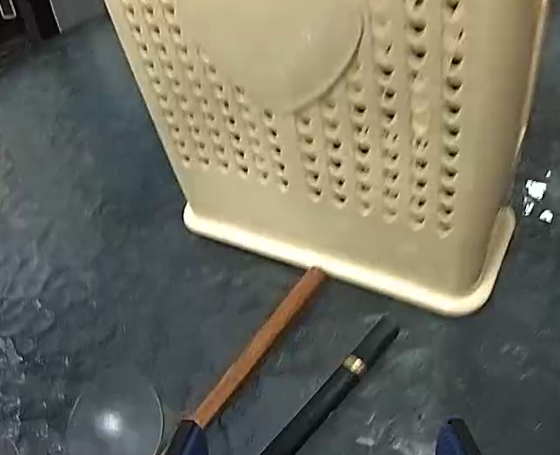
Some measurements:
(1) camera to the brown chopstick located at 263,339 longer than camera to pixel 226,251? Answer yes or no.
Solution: no
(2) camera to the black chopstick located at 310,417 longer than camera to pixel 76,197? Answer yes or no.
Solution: no
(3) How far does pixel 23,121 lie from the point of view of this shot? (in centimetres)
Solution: 35.5 centimetres
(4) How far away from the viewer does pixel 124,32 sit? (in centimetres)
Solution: 16.7 centimetres
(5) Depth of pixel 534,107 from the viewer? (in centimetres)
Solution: 27.2 centimetres
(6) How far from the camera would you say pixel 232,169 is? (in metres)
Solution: 0.195 metres
